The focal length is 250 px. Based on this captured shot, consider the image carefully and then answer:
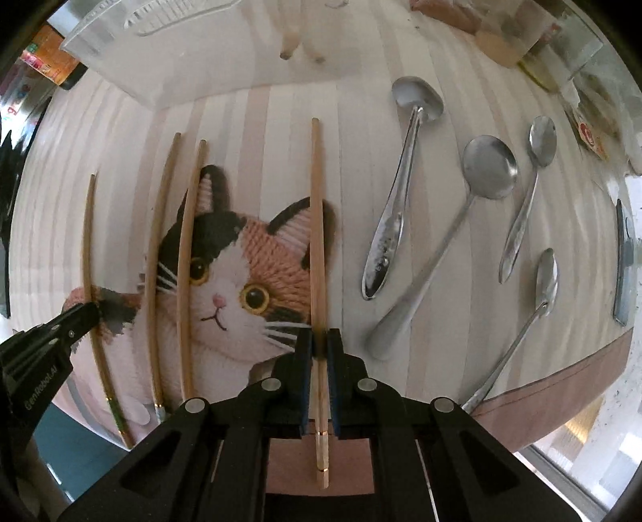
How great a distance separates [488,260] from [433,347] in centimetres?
6.3

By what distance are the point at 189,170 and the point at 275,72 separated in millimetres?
90

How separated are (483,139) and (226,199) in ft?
0.528

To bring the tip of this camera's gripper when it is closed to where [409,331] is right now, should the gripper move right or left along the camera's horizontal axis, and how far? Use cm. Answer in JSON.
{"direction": "right", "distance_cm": 4.7}

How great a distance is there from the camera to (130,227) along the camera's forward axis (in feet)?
0.422

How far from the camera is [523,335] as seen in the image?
0.405 ft

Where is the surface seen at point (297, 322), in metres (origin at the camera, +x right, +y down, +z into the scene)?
(-0.012, 0.026, 0.127)

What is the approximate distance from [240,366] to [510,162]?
20.5 centimetres

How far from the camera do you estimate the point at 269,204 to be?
127 mm

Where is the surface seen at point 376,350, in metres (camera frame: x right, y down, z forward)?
(0.031, 0.041, 0.126)

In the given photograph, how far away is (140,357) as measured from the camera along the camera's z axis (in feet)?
0.420

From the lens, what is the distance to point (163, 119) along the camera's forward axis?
0.422ft

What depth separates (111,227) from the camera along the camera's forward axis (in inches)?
5.07

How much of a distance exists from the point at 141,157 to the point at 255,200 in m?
0.103

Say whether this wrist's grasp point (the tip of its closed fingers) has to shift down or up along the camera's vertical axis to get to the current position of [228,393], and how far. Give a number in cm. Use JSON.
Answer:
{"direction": "down", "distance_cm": 3.4}

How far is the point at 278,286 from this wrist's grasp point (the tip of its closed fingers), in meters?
0.037

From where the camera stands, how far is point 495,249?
0.125 metres

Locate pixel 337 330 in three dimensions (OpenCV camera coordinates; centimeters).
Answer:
(0.9, 2.7, 11.7)

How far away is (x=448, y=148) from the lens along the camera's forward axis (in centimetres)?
12.5

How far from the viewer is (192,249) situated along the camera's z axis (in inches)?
5.03

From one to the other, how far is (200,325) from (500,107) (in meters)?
0.268

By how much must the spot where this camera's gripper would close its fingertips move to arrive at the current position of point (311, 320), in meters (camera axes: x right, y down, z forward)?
(-0.005, -0.012, -0.002)
